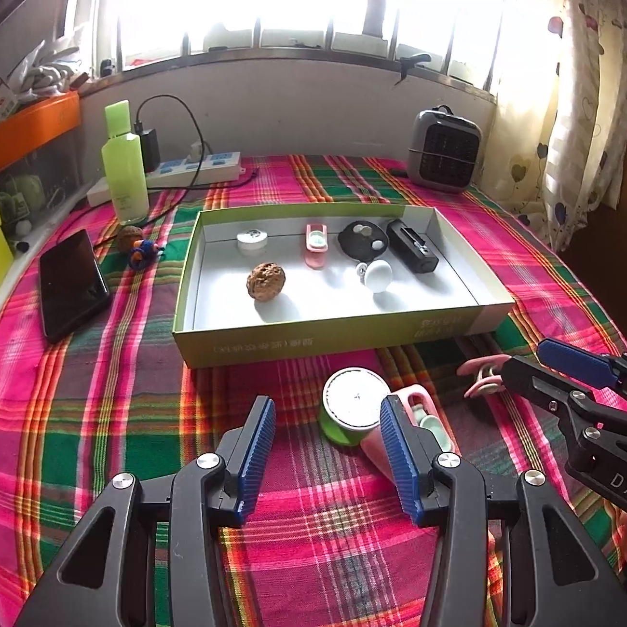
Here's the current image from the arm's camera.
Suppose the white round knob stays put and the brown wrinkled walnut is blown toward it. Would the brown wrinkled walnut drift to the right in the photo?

Yes.

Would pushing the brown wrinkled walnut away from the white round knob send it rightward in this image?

No.

